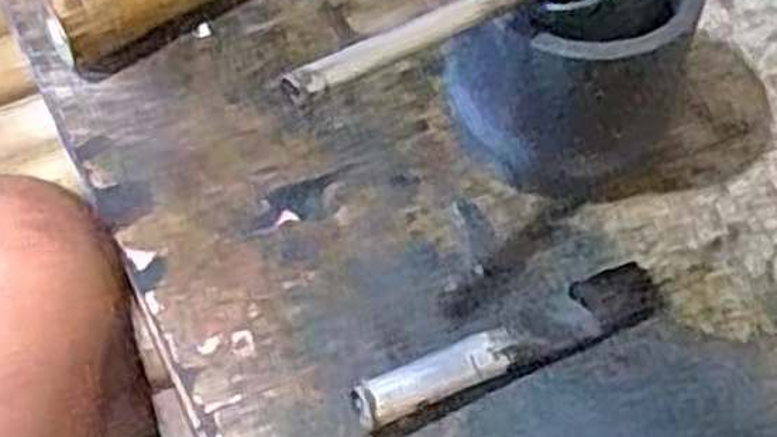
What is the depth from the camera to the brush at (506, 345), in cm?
45.7
